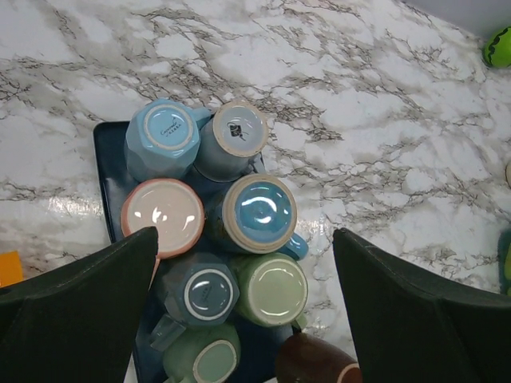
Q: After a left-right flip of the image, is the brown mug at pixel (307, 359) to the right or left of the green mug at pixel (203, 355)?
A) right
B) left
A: B
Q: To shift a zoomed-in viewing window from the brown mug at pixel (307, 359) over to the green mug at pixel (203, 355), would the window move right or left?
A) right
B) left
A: B
